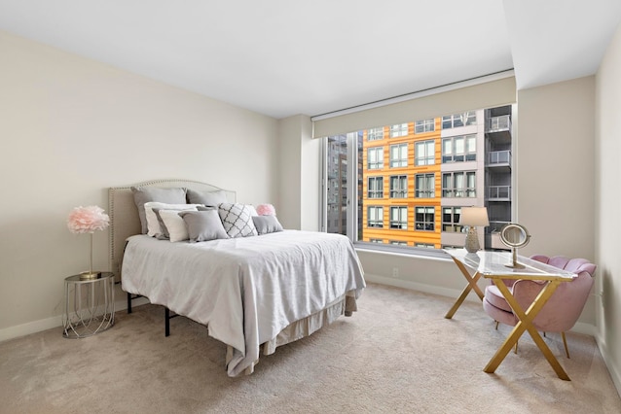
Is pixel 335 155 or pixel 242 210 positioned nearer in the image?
pixel 242 210

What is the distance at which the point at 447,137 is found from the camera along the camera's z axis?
373 centimetres

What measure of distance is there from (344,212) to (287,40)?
2785mm

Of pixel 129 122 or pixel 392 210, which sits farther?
pixel 392 210

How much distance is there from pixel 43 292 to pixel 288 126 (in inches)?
141

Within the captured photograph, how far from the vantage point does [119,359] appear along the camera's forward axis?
2076mm

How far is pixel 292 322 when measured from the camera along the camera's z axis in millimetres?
2086

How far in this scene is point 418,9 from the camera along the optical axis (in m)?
2.07

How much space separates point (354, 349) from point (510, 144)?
2807 millimetres

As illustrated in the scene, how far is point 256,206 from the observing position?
14.3ft

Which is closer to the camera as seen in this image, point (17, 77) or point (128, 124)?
point (17, 77)

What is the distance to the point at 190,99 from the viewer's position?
3620 millimetres

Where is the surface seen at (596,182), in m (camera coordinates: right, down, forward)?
(2.40, -0.21, 2.44)

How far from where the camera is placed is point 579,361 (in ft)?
6.77

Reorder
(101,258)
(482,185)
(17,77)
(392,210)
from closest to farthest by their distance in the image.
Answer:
(17,77) → (101,258) → (482,185) → (392,210)

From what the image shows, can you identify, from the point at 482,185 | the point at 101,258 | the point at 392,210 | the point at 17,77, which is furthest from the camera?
the point at 392,210

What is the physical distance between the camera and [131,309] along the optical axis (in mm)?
3021

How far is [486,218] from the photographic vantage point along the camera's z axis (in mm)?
2711

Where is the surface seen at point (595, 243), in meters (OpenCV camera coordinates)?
(2.43, 0.31, 2.48)

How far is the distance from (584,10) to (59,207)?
4155 mm

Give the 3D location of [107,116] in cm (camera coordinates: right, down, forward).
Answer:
(-205, -92, 294)

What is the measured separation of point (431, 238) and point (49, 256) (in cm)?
416

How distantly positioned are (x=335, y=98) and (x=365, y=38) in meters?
1.46
